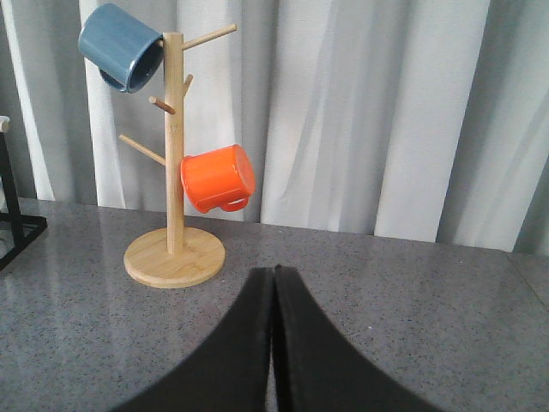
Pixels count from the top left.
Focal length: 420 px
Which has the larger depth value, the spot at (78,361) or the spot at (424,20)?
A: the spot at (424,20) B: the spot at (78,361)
A: the spot at (424,20)
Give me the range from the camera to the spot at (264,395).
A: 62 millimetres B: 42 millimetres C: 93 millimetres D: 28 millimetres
A: 62 millimetres
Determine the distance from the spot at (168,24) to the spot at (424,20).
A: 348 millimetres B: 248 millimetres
A: 348 millimetres
